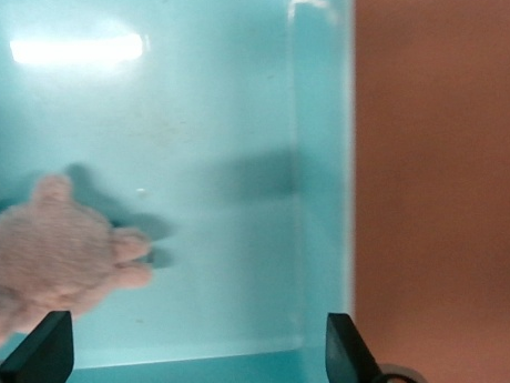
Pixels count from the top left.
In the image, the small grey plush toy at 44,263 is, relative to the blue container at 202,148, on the left.
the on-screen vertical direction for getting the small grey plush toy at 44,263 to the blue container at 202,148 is up
